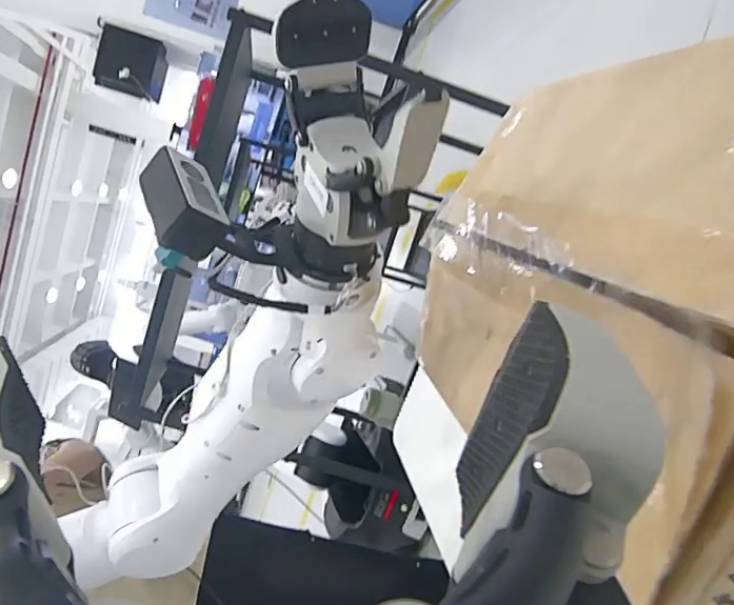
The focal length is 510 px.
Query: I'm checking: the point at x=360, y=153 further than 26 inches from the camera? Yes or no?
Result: No.
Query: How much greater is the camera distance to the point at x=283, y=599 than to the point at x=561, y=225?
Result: by 28.2 inches
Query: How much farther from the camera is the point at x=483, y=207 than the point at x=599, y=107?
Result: 3.6 inches.
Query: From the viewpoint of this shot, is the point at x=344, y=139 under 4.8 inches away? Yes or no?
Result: No.
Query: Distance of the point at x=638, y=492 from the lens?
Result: Its depth is about 3.3 inches.
